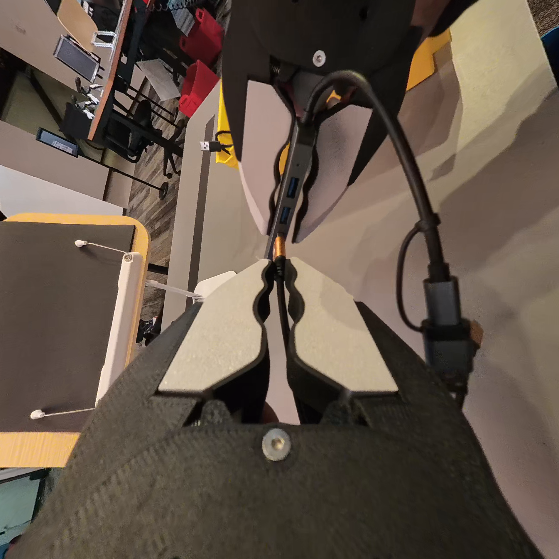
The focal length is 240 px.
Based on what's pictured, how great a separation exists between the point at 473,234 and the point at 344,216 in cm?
13.8

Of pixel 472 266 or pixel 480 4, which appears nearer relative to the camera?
pixel 472 266

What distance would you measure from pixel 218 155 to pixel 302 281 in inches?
13.60

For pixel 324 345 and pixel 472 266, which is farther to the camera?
pixel 472 266

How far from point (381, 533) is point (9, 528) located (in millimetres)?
7580

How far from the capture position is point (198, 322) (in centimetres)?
8.4

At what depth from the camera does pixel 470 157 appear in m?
0.225

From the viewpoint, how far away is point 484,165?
216 mm

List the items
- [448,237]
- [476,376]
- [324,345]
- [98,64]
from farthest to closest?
[98,64] → [448,237] → [476,376] → [324,345]

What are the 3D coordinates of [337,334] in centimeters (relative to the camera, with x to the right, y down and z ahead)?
(2.0, 1.9, 8.0)

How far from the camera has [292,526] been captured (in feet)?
0.128

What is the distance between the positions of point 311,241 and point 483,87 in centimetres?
22.9

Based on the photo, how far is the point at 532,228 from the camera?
187 millimetres

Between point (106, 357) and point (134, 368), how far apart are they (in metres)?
0.302

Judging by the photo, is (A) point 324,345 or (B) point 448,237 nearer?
(A) point 324,345

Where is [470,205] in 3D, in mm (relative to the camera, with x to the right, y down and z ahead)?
(175, -68, 218)

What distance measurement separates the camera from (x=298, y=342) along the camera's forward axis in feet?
0.252

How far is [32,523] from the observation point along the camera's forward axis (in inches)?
1.66

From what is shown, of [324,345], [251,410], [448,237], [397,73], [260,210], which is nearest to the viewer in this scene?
[324,345]

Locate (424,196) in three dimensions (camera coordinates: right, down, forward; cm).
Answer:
(5.2, -3.0, 8.5)

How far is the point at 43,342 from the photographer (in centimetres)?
32.0

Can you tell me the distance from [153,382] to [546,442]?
25.3 centimetres

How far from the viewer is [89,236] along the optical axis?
1.184ft
